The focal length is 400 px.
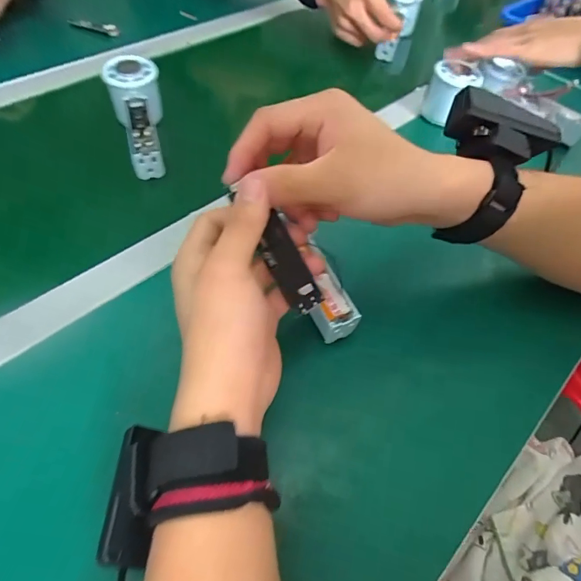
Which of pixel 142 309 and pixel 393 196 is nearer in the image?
pixel 393 196

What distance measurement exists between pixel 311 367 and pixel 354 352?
46 mm

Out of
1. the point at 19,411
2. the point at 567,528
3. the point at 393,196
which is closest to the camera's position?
the point at 393,196

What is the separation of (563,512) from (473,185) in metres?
0.325

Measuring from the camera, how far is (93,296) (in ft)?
1.129

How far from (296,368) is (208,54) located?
62.5cm

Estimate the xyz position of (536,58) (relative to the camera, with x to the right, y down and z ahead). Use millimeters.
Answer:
(259, -245, 426)

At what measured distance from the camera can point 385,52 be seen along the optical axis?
61.6 centimetres

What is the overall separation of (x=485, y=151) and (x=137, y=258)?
29.3 centimetres

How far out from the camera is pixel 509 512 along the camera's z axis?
0.374m

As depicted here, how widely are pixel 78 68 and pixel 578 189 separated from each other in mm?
606

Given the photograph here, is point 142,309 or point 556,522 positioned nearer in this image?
point 142,309

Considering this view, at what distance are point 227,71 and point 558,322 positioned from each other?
2.178 ft

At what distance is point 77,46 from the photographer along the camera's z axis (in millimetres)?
629

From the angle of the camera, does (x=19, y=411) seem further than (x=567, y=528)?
No

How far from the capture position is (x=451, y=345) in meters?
0.346

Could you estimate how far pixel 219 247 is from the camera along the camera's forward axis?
0.695 feet

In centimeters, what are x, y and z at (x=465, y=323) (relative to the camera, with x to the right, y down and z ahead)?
(15.7, 3.0, 36.2)

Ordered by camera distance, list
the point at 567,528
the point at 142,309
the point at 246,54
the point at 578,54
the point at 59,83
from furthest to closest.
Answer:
the point at 246,54 > the point at 59,83 > the point at 578,54 > the point at 567,528 > the point at 142,309

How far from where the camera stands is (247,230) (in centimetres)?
21.8

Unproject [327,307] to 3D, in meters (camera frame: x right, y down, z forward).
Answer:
(0.028, 0.013, 0.306)

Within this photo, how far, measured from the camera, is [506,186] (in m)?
0.260

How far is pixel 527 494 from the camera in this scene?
15.16 inches
